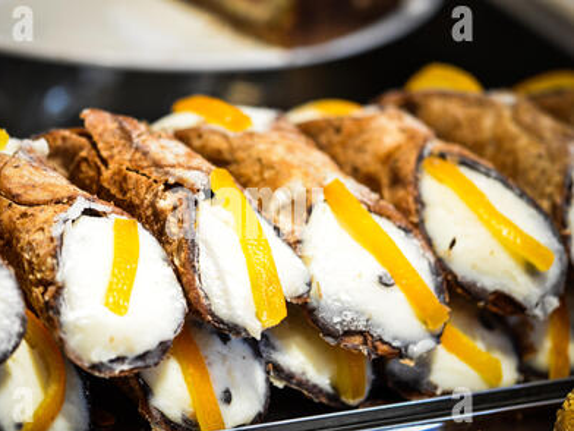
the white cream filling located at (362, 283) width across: 3.6cm
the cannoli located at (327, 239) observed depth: 33.1cm
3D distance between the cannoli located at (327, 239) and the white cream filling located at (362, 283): 1.7cm
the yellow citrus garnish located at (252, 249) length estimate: 4.6cm
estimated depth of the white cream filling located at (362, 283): 32.6cm
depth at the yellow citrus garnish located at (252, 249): 31.1cm
